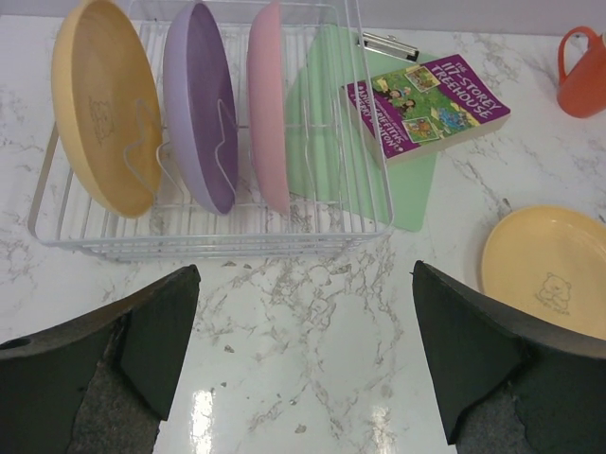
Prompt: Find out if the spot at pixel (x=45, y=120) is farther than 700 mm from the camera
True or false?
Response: False

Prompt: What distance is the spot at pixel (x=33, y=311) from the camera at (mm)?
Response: 377 mm

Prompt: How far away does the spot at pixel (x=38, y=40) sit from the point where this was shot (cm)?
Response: 52.5 cm

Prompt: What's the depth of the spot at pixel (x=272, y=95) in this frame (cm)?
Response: 27.2 cm

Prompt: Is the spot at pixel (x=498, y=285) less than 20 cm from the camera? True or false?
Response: False

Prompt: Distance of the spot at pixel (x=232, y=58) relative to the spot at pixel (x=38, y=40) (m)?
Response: 0.276 m

